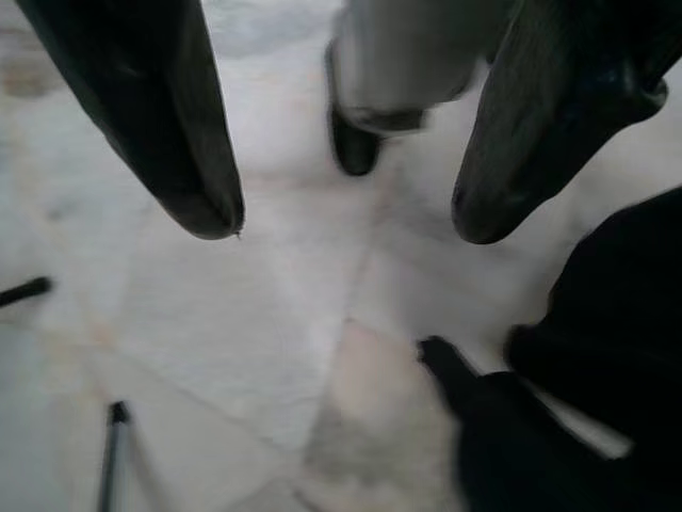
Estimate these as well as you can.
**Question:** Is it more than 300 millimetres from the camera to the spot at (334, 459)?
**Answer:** yes

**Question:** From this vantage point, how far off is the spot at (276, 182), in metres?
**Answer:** 0.591 metres

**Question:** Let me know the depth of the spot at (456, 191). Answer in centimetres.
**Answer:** 10.2 centimetres

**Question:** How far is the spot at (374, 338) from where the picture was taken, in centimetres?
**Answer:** 61.4 centimetres

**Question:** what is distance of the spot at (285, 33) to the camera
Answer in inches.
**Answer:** 22.7 inches

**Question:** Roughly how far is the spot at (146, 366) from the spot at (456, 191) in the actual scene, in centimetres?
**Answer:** 60.2 centimetres

